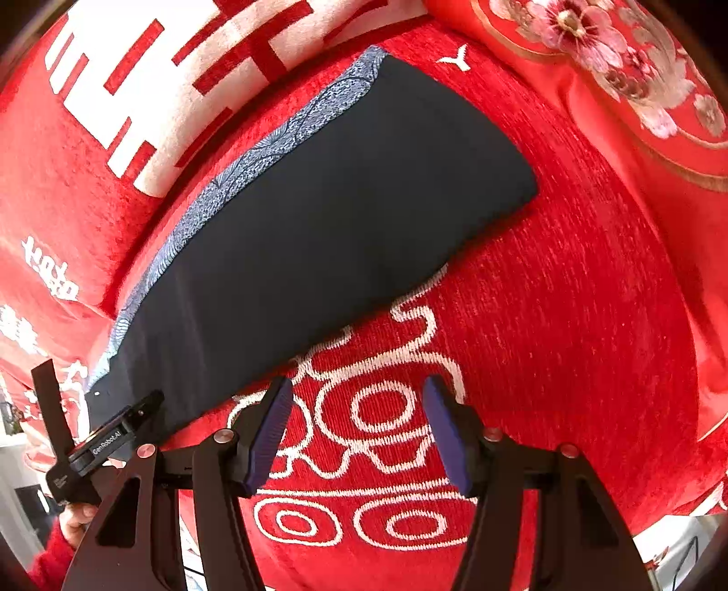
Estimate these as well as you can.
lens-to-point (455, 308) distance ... 17 cm
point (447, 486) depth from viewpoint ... 16 cm
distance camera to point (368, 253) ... 16 cm
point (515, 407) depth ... 15 cm
